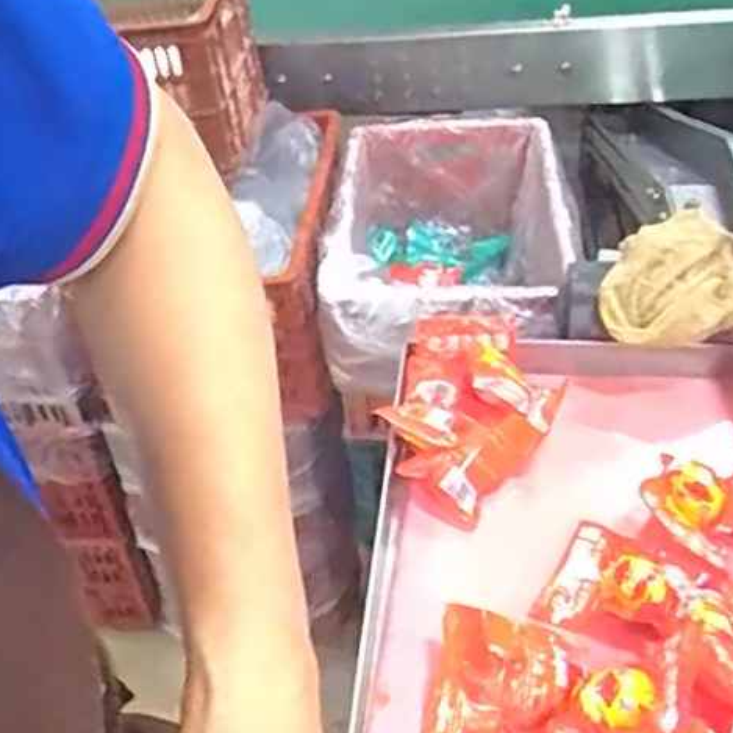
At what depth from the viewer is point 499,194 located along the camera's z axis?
1.486 metres

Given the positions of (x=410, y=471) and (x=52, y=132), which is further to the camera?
(x=410, y=471)

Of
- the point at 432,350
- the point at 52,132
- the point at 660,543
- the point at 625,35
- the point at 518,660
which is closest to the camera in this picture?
the point at 52,132

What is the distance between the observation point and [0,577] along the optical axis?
21.2cm

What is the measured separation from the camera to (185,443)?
1.044 feet

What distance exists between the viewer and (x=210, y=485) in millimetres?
309

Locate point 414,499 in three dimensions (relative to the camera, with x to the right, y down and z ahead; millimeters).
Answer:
(44, 121, 830)

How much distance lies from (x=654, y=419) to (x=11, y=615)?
75.8cm

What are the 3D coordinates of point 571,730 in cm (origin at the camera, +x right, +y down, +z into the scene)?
(13.6, 24.1, 60.9)

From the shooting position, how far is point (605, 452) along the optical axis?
2.883 ft

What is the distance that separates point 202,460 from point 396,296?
2.646 ft

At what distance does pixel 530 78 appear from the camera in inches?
59.00

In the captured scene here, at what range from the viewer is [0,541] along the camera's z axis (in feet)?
0.723

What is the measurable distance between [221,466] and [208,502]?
13mm

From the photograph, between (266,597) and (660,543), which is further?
(660,543)

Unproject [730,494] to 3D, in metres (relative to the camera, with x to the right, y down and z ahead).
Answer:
(0.291, 0.102, 0.728)

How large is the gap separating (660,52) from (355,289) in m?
0.755

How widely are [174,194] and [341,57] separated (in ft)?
4.386

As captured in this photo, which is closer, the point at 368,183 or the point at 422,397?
the point at 422,397

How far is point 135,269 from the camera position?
349mm

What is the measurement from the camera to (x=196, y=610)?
29.8cm

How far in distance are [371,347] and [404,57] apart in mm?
634

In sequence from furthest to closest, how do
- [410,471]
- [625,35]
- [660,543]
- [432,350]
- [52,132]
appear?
1. [625,35]
2. [432,350]
3. [410,471]
4. [660,543]
5. [52,132]
